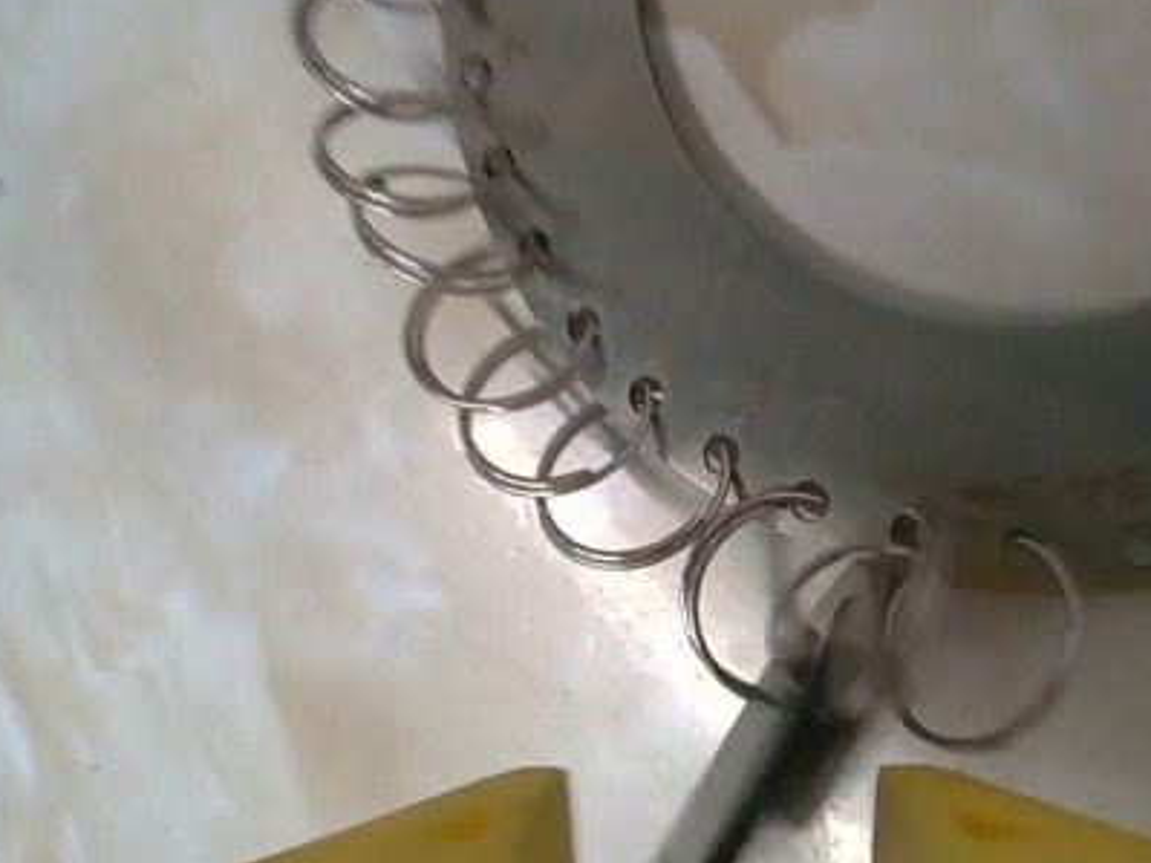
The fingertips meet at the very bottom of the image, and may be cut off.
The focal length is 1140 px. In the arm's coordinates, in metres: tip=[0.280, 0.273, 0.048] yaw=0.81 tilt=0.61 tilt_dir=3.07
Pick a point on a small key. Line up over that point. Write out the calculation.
Small key: at (780, 757)
Spot straight below the gripper: (855, 713)
Gap right in the image ≈ -0.009 m
Gap up in the image ≈ -0.005 m
Image right, in the arm's axes = (cos(yaw), sin(yaw)) = (cos(0.81), sin(0.81)) = (0.689, 0.724)
Image up, in the arm's axes = (-sin(yaw), cos(yaw)) = (-0.724, 0.689)
Move = gap right * image right + gap up * image up = -0.009 * (0.689, 0.724) + (-0.005) * (-0.724, 0.689) = (-0.003, -0.010) m
New position = tip + move = (0.280, 0.273) + (-0.003, -0.010) = (0.277, 0.263) m
Length of the move = sqrt((-0.003)^2 + (-0.010)^2) = 0.010 m
Lined up before the move (within 0.02 m)? 0.010 < 0.02, so yes
